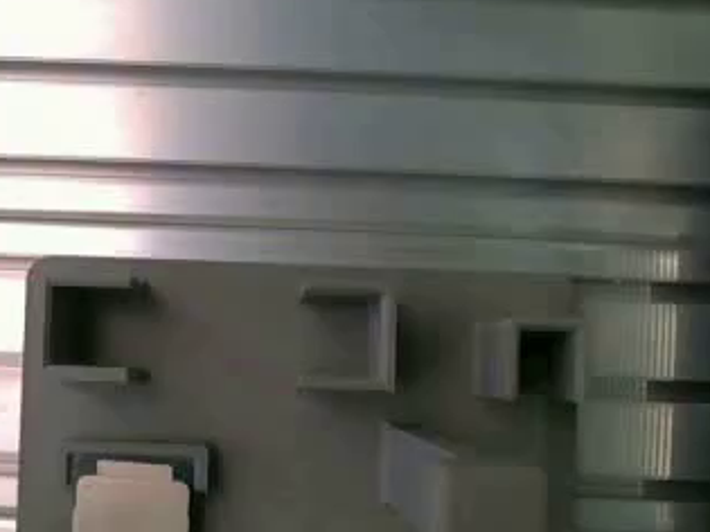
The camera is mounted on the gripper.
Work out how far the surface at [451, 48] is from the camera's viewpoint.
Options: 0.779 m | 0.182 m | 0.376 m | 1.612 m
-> 0.376 m
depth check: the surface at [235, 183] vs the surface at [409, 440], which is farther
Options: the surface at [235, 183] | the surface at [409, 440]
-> the surface at [235, 183]
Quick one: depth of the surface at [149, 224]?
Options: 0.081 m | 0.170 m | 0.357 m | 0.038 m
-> 0.357 m
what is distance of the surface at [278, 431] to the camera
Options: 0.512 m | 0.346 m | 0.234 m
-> 0.346 m
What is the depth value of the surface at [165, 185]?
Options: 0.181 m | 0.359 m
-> 0.359 m
